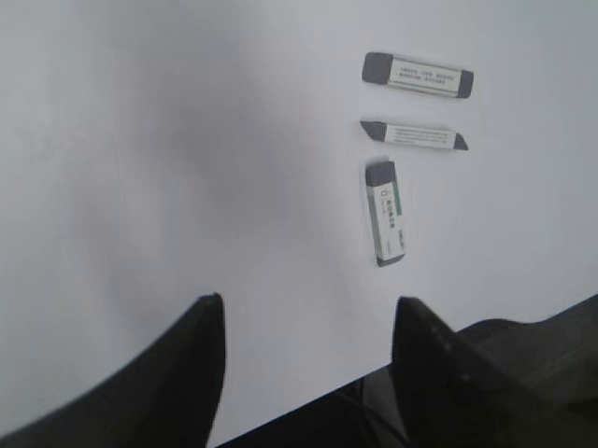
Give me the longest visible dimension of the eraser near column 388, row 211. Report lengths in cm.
About 6.2 centimetres, I think.
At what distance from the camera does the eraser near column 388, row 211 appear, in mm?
Estimated at 262 millimetres.
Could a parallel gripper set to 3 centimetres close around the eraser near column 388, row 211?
Yes
